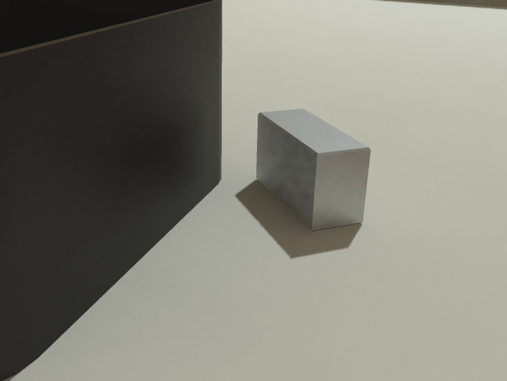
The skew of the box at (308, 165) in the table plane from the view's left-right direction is 68 degrees.
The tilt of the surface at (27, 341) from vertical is 0 degrees.
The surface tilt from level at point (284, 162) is 90 degrees.
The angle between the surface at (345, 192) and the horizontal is 90 degrees.
